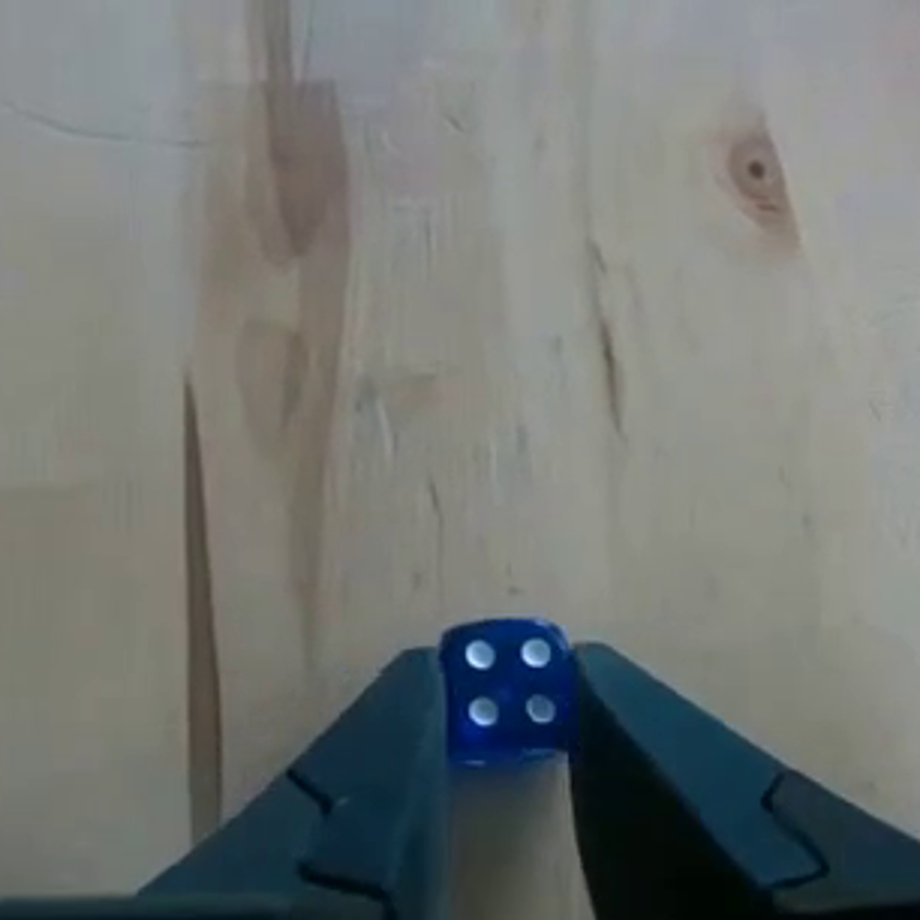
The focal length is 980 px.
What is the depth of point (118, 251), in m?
0.13
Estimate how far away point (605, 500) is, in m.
0.12
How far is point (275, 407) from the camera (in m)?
0.13
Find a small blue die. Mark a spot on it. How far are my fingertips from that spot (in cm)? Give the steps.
Where the fingertips would meet: pixel (526, 704), depth ≈ 10.9 cm
Small blue die: pixel (500, 699), depth ≈ 10.4 cm
Forward = object depth - fingertip depth = 10.4 - 10.9 = -0.5 cm
Right of the fingertips ≈ -0.3 cm
Down from the fingertips ≈ -0.1 cm
Total distance = sqrt(forward^2 + right^2 + down^2) = sqrt((-0.5)^2 + (-0.3)^2 + (-0.1)^2) = 0.6 cm
